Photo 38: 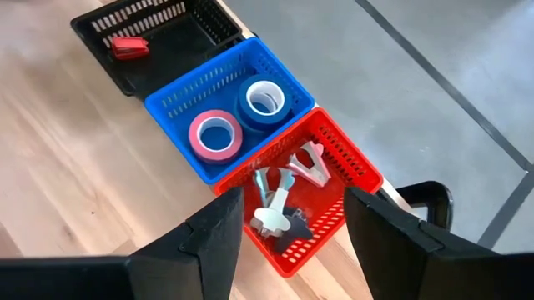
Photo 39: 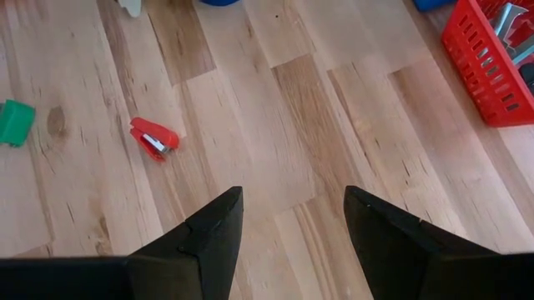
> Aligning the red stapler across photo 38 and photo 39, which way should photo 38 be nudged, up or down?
Down
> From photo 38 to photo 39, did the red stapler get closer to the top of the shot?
No
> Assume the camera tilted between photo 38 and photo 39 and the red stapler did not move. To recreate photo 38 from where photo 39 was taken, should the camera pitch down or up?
Down
